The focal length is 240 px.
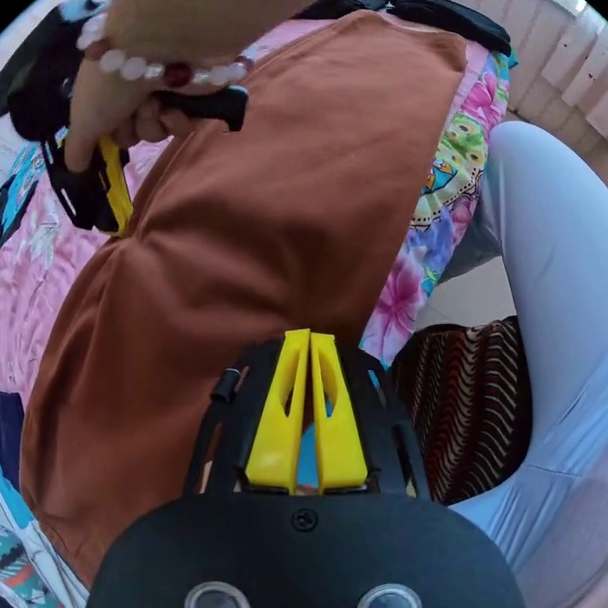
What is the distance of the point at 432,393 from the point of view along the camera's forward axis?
0.382 metres

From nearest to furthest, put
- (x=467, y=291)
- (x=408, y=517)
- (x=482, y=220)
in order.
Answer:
(x=408, y=517) < (x=482, y=220) < (x=467, y=291)

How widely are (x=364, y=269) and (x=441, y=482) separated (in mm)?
346

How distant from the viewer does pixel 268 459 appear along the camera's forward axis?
61 millimetres

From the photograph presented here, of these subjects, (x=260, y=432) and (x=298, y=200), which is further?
(x=298, y=200)

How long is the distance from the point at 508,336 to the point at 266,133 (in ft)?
1.159

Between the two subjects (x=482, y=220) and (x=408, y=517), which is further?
(x=482, y=220)

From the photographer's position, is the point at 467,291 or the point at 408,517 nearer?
the point at 408,517

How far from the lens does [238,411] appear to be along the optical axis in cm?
7.5

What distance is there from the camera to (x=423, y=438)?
14.55 inches

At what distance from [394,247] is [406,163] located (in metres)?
0.087

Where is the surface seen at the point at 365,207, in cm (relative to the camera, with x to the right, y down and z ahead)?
(4.9, -7.7, 18.1)

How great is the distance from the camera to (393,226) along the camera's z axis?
184 millimetres

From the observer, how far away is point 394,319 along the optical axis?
0.247 meters

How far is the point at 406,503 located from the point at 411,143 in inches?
10.45

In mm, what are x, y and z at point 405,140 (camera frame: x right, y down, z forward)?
(95, -162, 193)

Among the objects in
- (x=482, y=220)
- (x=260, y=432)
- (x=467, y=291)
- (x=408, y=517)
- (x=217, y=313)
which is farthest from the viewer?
(x=467, y=291)

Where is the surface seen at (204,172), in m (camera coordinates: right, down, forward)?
(-0.093, -0.124, 0.199)

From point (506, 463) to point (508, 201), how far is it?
0.324m

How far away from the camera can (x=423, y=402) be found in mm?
413

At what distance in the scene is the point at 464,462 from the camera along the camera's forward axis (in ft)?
0.754

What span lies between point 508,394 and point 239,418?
299 millimetres

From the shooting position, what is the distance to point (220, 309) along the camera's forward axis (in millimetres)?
180
